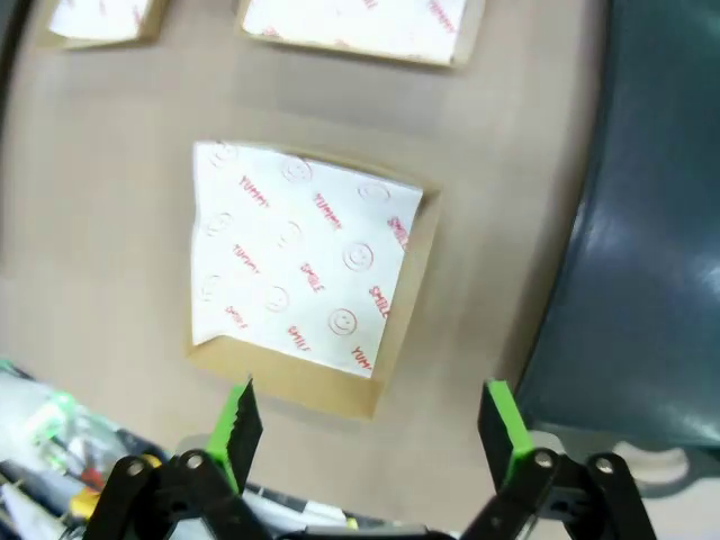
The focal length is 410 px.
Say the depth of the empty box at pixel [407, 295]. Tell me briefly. Roughly 23.9 centimeters from the viewpoint.
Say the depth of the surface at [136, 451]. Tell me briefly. Roughly 49.0 centimeters from the viewpoint.
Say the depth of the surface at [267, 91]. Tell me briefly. Roughly 22.4 centimeters from the viewpoint.
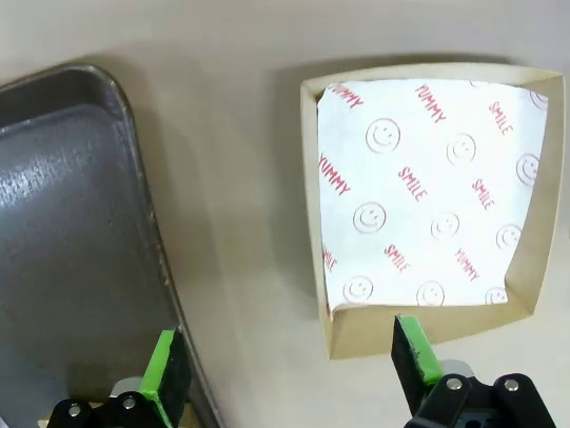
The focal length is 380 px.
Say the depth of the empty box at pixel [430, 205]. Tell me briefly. Roughly 19.7 centimeters from the viewpoint.
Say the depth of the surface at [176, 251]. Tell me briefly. Roughly 20.4 centimeters from the viewpoint.
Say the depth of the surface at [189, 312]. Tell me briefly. Roughly 21.9 centimeters from the viewpoint.
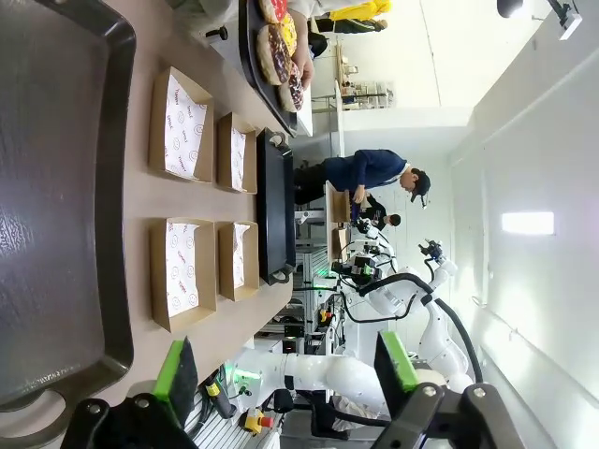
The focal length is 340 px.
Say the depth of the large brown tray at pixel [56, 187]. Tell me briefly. Roughly 25.9 centimeters from the viewpoint.
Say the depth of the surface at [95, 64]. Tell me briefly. Roughly 29.5 centimeters from the viewpoint.
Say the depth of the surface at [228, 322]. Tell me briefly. Roughly 64.2 centimeters from the viewpoint.
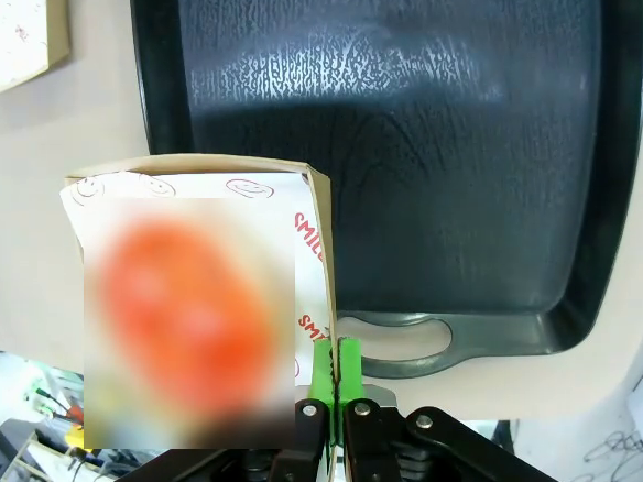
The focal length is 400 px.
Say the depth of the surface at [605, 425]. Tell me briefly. Roughly 140.3 centimeters from the viewpoint.
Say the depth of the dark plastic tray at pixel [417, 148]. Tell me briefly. Roughly 21.9 centimeters from the viewpoint.
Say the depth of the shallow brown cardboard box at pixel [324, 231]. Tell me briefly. Roughly 13.7 centimeters from the viewpoint.
